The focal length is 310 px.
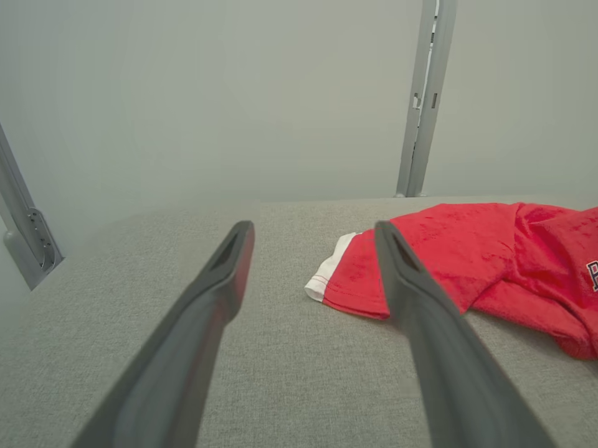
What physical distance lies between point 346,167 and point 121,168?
1.868ft

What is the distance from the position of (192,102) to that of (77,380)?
60.4cm

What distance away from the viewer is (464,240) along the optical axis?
31.2cm

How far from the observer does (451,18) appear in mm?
626

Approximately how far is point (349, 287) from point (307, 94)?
532 millimetres

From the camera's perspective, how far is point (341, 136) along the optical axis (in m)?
0.74

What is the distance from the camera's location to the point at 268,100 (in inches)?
27.17

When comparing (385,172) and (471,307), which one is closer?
(471,307)

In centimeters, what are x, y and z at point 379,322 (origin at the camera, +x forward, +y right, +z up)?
(27.6, 7.2, -8.9)

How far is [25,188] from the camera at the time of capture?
0.75 metres

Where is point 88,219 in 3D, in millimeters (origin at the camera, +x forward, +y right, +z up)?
(813, -572, 11)

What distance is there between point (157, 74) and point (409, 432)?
0.75 metres

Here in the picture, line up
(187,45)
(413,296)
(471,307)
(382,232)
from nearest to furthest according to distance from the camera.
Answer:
(413,296) → (382,232) → (471,307) → (187,45)

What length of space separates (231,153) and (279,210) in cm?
33.7

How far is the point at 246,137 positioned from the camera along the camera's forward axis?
2.394 ft

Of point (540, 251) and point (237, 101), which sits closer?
point (540, 251)

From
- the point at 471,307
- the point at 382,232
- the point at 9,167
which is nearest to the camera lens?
the point at 382,232

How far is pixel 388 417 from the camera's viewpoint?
212mm

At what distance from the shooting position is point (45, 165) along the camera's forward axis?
0.73 metres

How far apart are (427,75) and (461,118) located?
14.2 centimetres

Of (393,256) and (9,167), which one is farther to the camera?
(9,167)

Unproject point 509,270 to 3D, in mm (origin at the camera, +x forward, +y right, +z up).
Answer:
(290, 204, -45)

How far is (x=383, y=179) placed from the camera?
2.647 feet
